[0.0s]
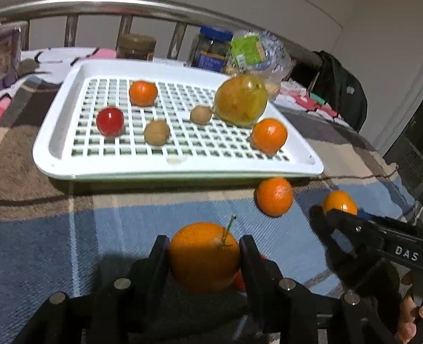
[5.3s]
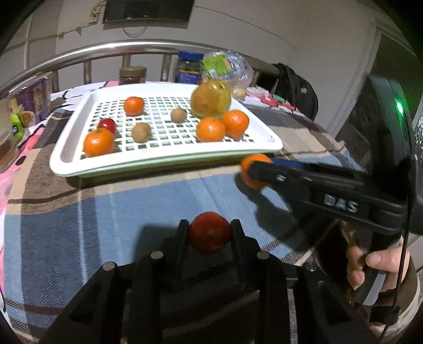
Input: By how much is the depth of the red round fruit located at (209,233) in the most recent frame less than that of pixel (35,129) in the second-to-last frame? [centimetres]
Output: 8.6
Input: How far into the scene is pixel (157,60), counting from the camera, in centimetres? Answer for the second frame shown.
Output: 42.5
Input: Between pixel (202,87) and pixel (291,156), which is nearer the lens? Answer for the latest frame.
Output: pixel (202,87)
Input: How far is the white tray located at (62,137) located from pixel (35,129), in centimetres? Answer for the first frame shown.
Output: 5.2
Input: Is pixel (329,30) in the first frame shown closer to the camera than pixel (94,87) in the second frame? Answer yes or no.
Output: no
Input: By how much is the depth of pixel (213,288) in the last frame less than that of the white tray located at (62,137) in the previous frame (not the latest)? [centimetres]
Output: 6.6
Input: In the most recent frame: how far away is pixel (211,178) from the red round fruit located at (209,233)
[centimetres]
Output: 10.2
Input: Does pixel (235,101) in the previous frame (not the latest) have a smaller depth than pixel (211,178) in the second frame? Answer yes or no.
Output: no
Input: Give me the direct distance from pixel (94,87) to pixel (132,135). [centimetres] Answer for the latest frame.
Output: 37.0
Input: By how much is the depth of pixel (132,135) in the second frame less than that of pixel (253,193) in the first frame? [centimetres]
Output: 5.6
